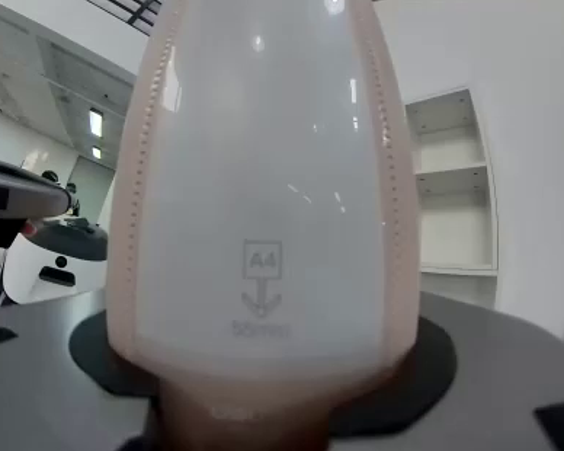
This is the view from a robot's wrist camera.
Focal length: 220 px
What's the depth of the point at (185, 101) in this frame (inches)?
2 inches
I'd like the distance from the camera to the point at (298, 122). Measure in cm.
6 centimeters
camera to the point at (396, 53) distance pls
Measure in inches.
38 inches
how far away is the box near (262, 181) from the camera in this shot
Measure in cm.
6 centimeters
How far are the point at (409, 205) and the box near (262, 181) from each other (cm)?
5 centimeters
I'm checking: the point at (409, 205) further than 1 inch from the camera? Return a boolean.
true
